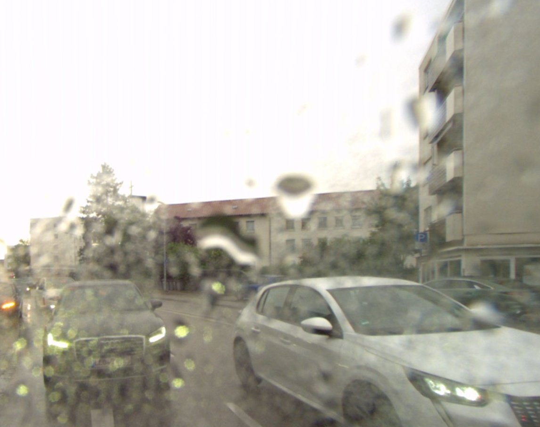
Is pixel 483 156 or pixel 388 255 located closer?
pixel 483 156

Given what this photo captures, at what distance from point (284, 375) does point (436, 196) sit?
24.6 m

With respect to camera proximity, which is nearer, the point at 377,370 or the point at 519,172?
the point at 377,370

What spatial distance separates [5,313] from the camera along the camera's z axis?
36.9 feet

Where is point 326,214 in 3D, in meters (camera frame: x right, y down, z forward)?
(5.95, 0.45, 57.81)

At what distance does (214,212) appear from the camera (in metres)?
58.9

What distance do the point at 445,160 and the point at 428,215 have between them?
4092mm

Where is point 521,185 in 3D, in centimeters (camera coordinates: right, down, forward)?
(960, -84, 2204)

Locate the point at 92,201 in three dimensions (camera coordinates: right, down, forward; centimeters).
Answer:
(-2457, -205, 5655)

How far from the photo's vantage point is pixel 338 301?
4687 millimetres

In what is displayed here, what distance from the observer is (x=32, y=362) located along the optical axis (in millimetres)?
7214

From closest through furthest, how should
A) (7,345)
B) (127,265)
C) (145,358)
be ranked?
(145,358) → (7,345) → (127,265)

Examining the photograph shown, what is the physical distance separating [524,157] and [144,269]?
107 feet

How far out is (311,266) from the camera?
38.5m

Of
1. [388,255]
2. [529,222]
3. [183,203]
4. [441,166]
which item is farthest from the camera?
[183,203]

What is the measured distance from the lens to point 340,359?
13.0ft

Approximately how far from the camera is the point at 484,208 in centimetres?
2203

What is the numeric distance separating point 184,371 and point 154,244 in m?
44.3

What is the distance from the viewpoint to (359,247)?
39.1 metres

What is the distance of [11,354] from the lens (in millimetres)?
7870

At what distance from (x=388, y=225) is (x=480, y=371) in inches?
1340

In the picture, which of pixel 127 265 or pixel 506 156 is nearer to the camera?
pixel 506 156

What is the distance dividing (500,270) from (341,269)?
426 inches
